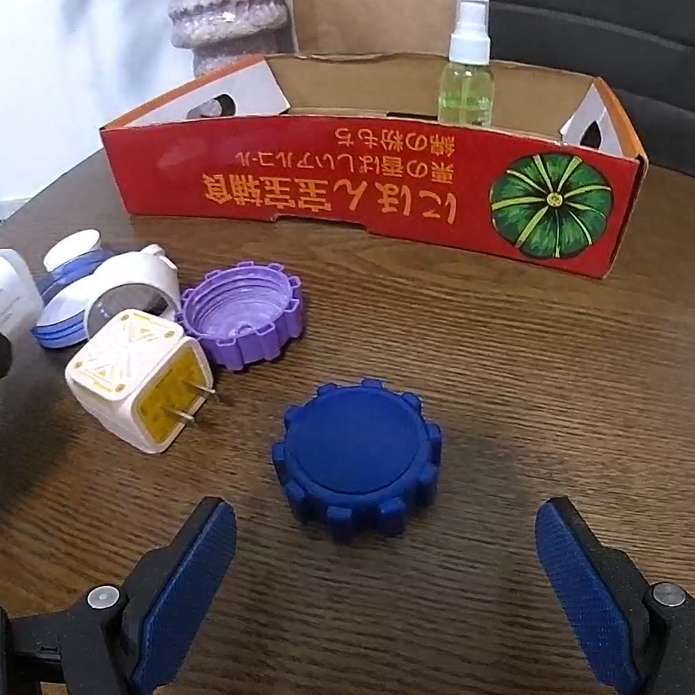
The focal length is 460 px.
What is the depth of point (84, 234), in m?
0.24
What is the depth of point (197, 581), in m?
0.09
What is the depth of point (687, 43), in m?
0.25
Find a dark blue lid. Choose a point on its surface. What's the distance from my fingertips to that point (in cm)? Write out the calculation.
Where the fingertips would meet: pixel (390, 503), depth ≈ 12.9 cm
Dark blue lid: pixel (356, 457), depth ≈ 13.5 cm
Forward = object depth - fingertip depth = 13.5 - 12.9 = 0.6 cm
Right of the fingertips ≈ -1.0 cm
Down from the fingertips ≈ -1.3 cm
Total distance = √(forward² + right² + down²) = √(0.6² + (-1.0)² + (-1.3)²) = 1.7 cm
